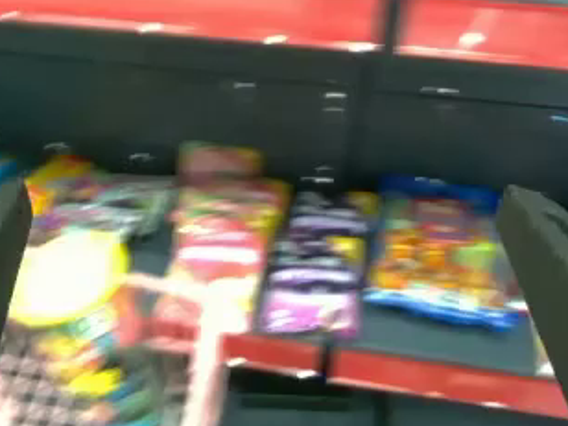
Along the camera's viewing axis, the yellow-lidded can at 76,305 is 35 centimetres out.
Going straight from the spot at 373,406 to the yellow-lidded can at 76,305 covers 82 centimetres.
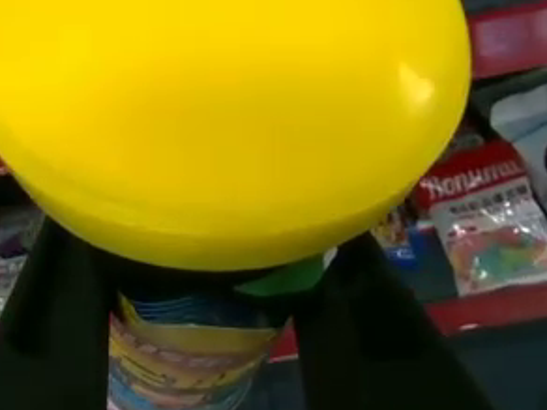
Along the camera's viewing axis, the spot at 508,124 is 80 centimetres out.
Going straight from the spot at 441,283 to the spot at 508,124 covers 22 centimetres.
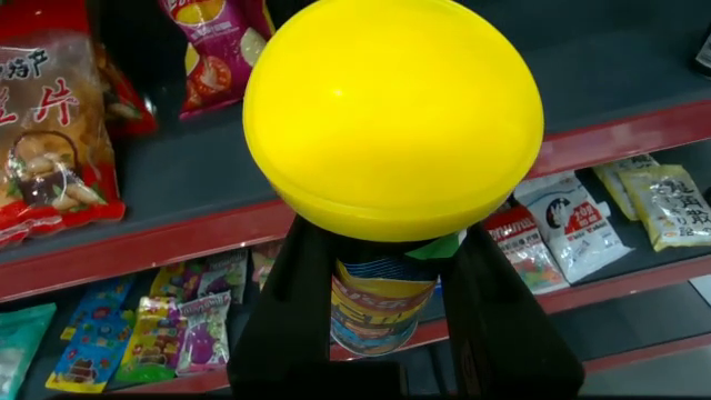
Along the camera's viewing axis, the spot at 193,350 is 67 centimetres out.
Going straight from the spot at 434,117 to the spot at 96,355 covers 86 centimetres.
